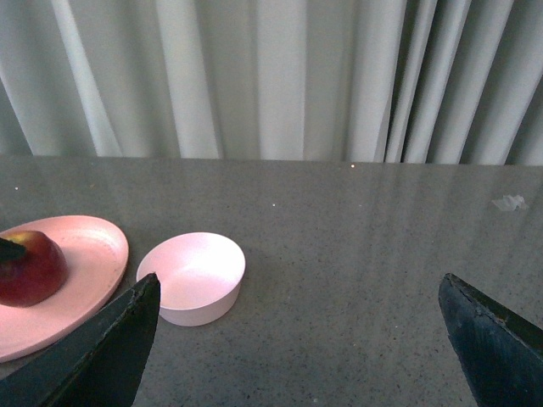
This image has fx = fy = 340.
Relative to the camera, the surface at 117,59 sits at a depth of 63.8 centimetres.
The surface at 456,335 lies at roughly 9.2 centimetres from the camera.
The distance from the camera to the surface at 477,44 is 56.1 centimetres.
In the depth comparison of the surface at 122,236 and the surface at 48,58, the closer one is the surface at 122,236.
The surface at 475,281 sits 42.6 centimetres from the camera.
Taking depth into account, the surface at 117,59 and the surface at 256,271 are 49.8 centimetres apart.
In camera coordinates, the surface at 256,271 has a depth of 44.1 centimetres.
